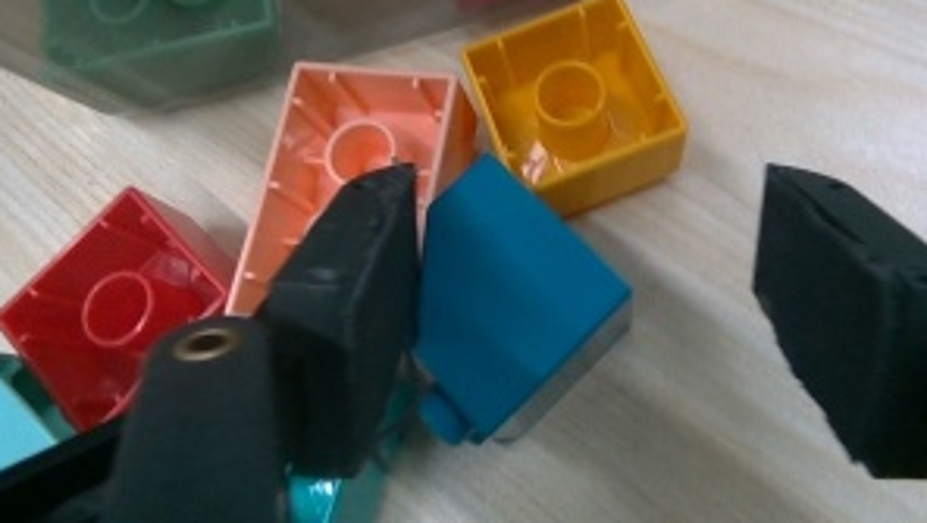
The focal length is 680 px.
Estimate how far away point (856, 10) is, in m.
0.145
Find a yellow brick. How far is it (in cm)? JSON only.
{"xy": [574, 101], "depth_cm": 12.7}
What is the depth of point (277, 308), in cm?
6.5
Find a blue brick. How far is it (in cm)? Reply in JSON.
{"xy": [521, 299], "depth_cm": 9.9}
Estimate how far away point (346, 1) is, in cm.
13.4
